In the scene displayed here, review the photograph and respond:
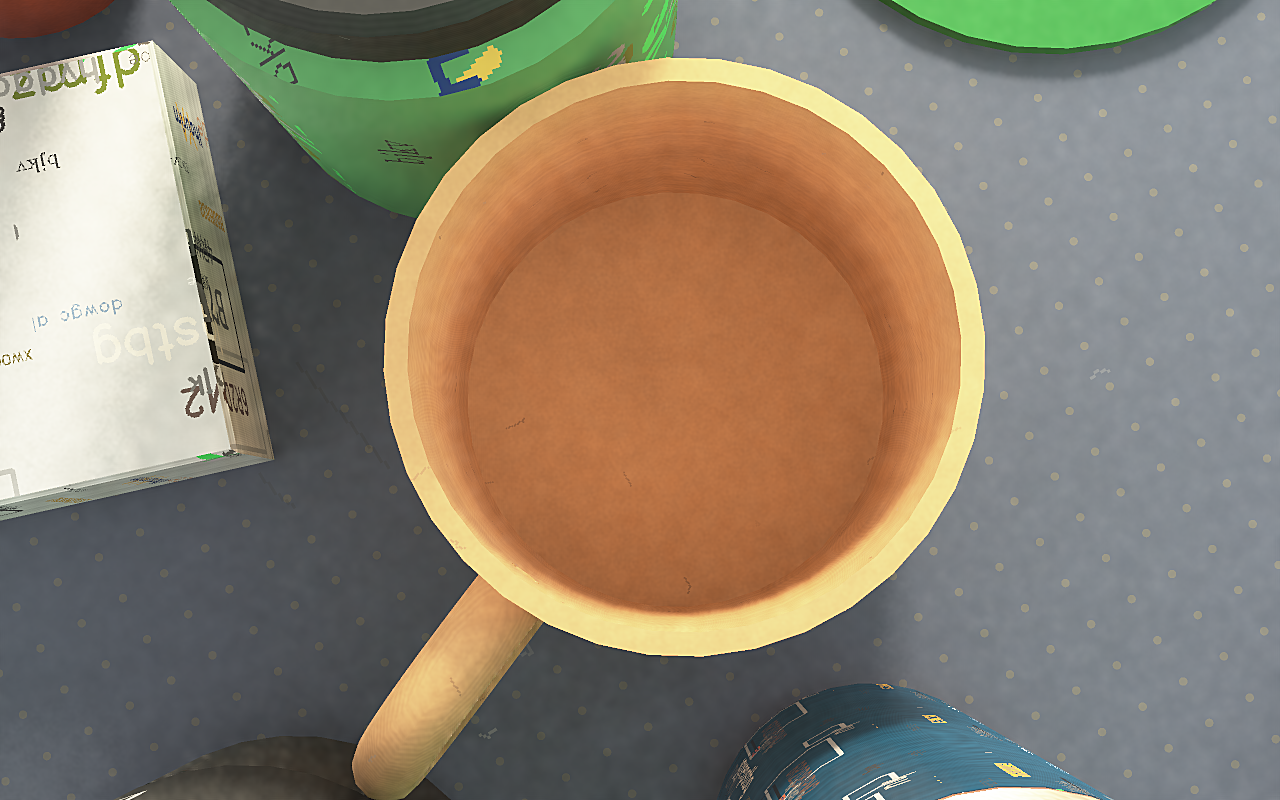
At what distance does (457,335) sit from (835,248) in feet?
0.21

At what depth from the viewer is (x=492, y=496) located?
12.26 inches

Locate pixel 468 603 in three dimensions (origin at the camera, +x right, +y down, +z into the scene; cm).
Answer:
(-2.3, 2.7, 24.4)

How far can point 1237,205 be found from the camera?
318mm

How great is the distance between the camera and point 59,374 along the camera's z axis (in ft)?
0.94

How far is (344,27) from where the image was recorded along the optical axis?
0.20 metres

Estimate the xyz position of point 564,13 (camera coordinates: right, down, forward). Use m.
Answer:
(-0.009, -0.046, 0.221)

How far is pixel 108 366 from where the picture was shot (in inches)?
11.31

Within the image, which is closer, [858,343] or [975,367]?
[975,367]

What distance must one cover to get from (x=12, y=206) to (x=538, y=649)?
0.11 m

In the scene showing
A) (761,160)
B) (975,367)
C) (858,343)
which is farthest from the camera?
(858,343)

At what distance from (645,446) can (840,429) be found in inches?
1.30

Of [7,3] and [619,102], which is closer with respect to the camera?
[619,102]

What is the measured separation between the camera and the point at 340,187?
319 millimetres

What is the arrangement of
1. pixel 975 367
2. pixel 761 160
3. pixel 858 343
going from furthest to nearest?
pixel 858 343, pixel 761 160, pixel 975 367

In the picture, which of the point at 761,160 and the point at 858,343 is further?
the point at 858,343

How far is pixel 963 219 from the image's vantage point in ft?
1.04

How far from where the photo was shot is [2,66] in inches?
12.64

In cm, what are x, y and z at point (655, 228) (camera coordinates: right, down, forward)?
(0.3, -2.9, 31.5)

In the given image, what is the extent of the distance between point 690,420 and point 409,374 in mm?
85

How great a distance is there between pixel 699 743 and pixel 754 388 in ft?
0.20

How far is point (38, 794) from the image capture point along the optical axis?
1.025 feet

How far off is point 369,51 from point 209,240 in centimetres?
10.0
